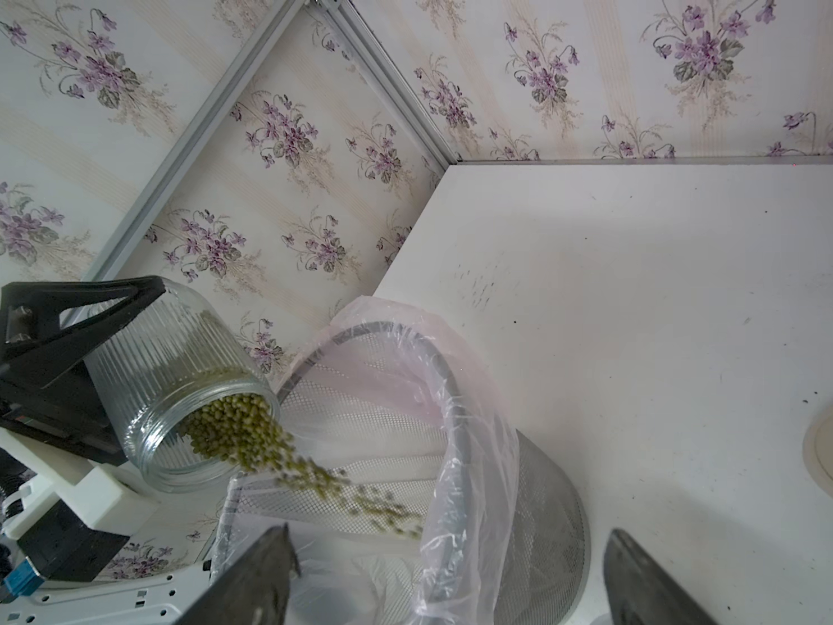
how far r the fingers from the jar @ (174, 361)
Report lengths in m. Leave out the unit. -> 0.208
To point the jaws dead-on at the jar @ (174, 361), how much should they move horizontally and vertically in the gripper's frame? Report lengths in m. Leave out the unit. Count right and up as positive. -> (-0.160, -0.025)
